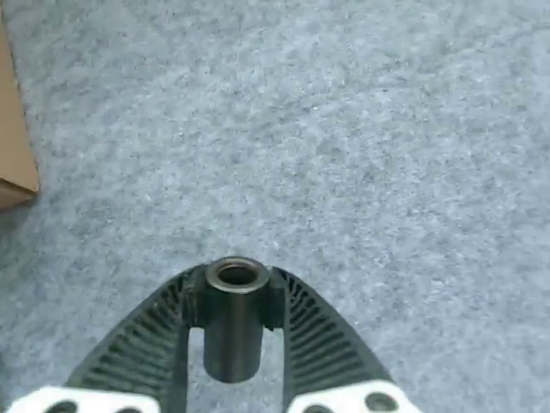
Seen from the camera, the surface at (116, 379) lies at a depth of 8.0 centimeters.
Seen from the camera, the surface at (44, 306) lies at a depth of 17.3 centimeters.
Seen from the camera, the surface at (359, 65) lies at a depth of 18.4 centimeters.
